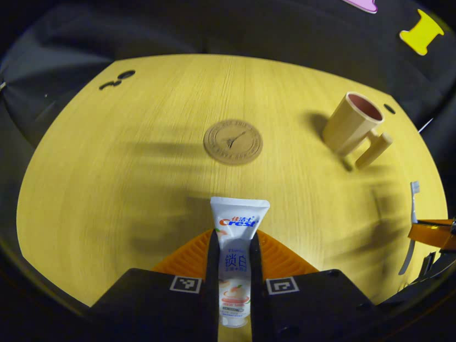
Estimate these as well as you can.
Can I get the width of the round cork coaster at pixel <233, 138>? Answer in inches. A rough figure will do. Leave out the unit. 4
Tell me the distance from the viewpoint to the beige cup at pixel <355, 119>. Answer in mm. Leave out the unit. 198
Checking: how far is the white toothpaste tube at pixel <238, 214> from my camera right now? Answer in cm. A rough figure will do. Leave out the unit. 12
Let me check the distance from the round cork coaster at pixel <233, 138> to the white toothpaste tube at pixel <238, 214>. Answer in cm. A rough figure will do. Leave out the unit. 17
